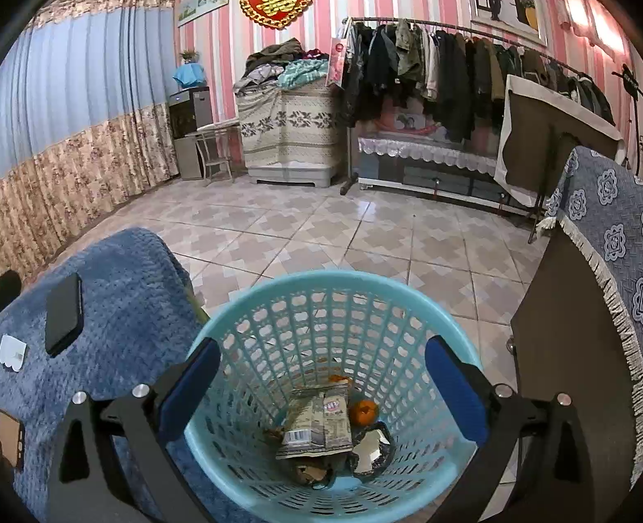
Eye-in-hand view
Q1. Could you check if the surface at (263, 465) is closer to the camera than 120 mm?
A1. no

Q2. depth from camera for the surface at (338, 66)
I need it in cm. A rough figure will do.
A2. 129 cm

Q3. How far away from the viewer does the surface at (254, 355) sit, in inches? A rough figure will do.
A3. 11 in

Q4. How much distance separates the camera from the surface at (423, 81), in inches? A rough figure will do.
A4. 48 in

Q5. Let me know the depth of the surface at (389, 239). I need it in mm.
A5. 1281 mm

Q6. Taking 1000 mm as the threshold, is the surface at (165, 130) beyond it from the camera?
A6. yes

